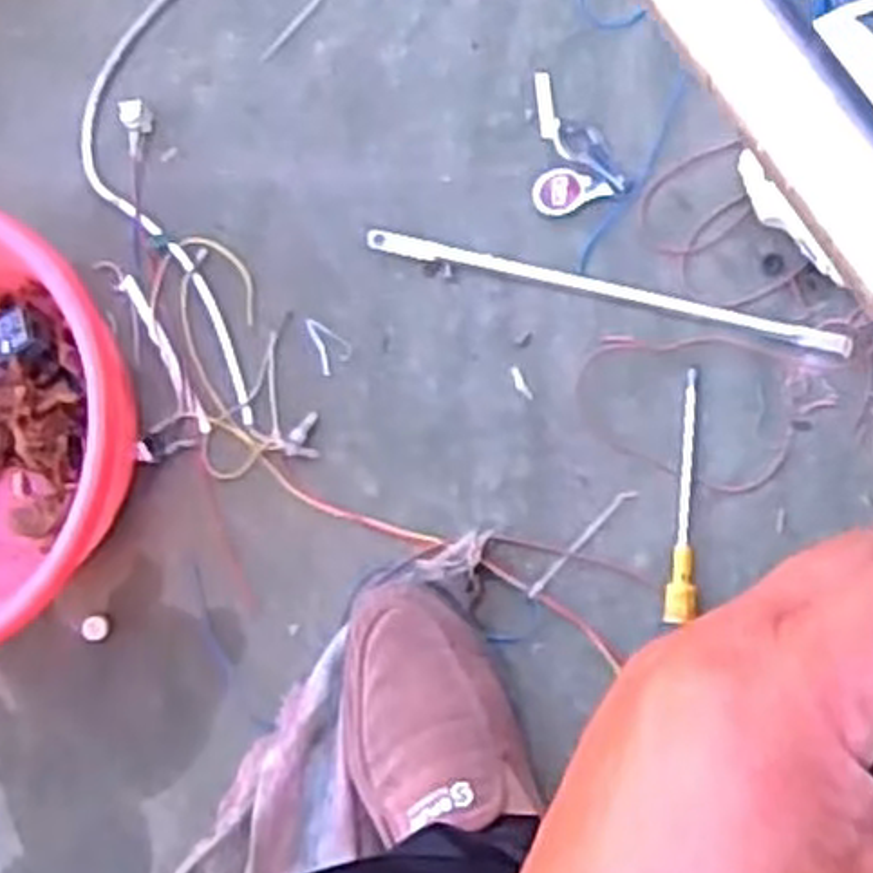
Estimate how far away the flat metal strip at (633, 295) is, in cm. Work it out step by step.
Endpoints: (366, 240), (854, 350)
Physical size: about 28.8 cm
Apparent size = sqrt((854 - 366)^2 + (350 - 240)^2) = 500 px
Focal length: about 1240 px
Distance = focal length * physical size / apparent size = 1240 * 28.8 / 500 = 71.4 cm
